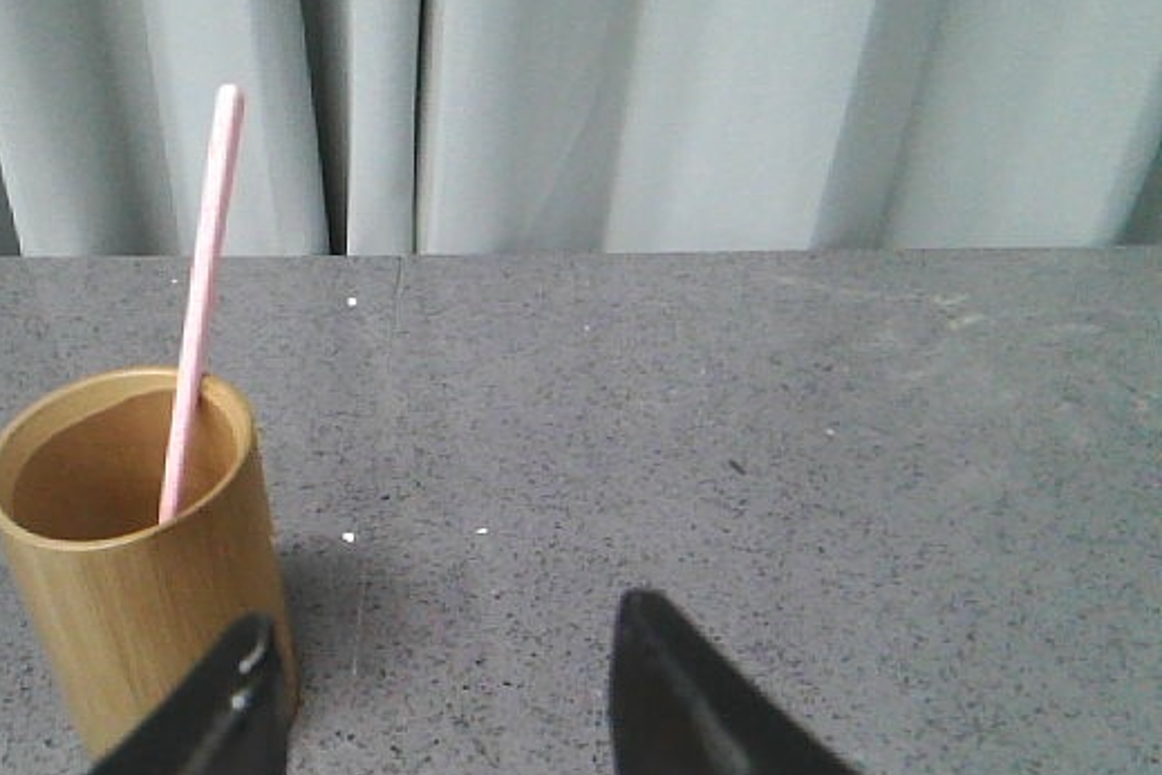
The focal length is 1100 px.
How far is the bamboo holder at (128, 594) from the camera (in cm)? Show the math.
True size ≈ 7.3 cm
Edge pixels: (20, 588), (269, 516)
Size in the image = √((269 - 20)² + (588 - 516)²) = 259 px
Distance from the camera = focal length · true size / size in the image = 1100 · 7.3 / 259 = 31.0 cm
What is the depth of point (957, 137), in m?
0.66
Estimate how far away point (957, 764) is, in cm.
38.6
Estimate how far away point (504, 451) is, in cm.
52.2
